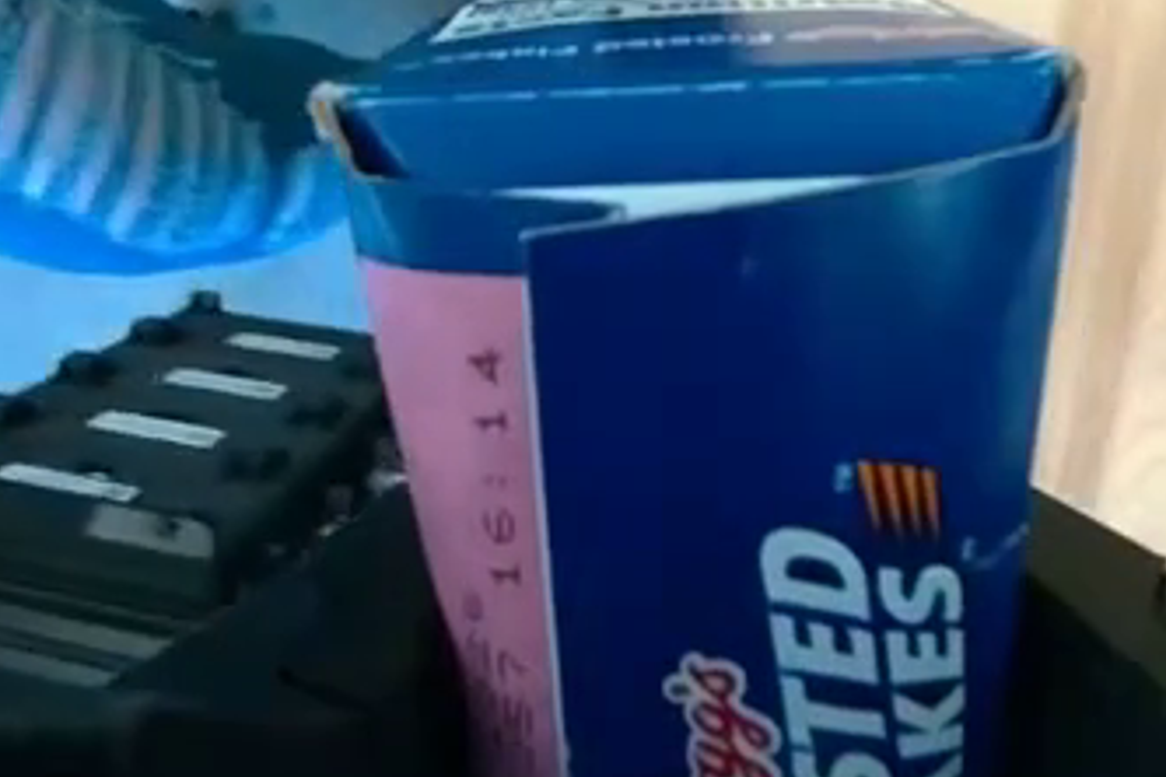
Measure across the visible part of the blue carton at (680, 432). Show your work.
Real size: about 3.5 cm
Endpoints: (400, 432), (1034, 432)
Apparent size = 1034 - 400 = 634 px
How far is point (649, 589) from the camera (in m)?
0.06
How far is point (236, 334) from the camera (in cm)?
46.2
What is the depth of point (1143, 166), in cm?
23.0
